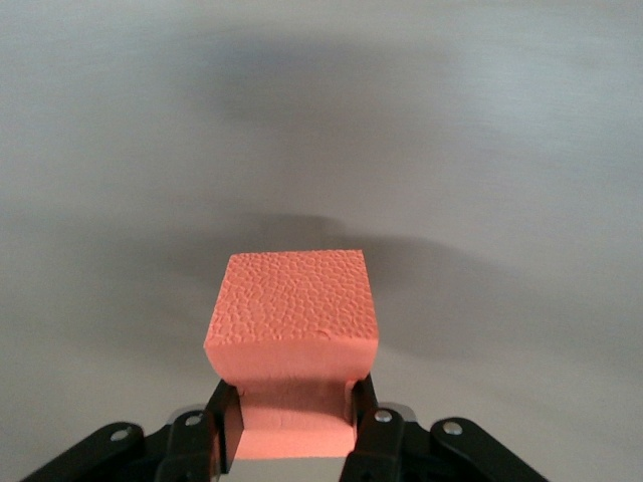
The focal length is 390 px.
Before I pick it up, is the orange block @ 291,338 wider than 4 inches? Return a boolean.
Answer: false
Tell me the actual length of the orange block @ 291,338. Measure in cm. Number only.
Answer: 8.4
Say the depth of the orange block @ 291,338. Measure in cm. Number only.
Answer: 13.1
